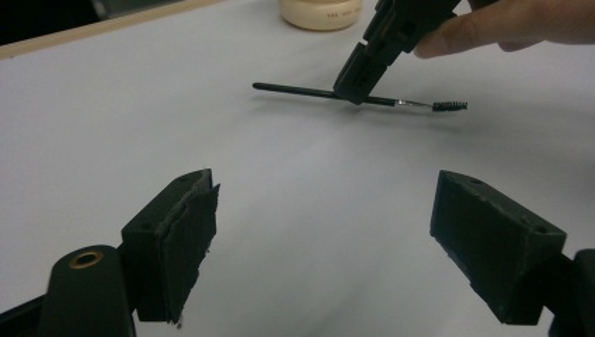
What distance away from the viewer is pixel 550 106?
0.896 feet

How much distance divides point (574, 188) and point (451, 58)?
0.180m

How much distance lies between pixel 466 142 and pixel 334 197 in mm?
121

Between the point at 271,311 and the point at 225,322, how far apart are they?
23 mm

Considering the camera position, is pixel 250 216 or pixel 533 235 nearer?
pixel 533 235

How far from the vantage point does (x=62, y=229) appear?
17.8 centimetres

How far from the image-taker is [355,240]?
0.178 m

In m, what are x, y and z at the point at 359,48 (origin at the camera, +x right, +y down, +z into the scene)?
(0.045, -0.088, 0.221)

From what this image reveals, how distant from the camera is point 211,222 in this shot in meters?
0.093

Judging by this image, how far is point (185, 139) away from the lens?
0.232 meters

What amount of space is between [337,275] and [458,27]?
16.3 cm

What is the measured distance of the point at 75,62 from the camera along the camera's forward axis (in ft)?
0.996

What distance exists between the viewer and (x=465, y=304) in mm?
156

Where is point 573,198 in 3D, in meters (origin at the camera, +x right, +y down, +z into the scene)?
(0.185, 0.020, 0.203)

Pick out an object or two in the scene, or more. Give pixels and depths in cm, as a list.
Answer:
- brush [379, 100]: 25.8 cm

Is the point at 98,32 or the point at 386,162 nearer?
the point at 386,162

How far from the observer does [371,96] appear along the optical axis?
276mm

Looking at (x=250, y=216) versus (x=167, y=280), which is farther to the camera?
(x=250, y=216)
